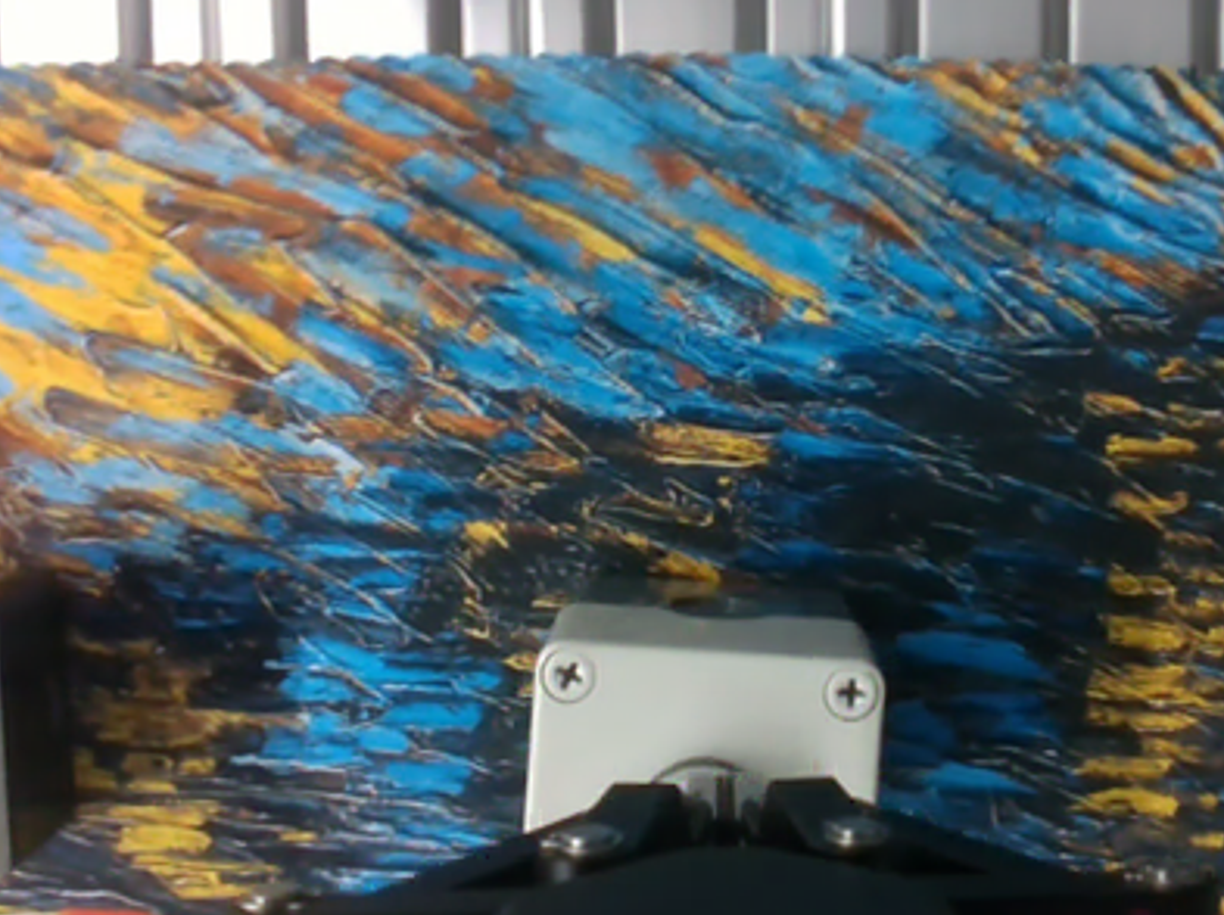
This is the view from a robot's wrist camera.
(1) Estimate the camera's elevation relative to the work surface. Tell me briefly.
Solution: The camera is at 37.4 cm.
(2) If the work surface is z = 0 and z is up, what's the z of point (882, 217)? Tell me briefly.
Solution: Its height is 0.0 cm.
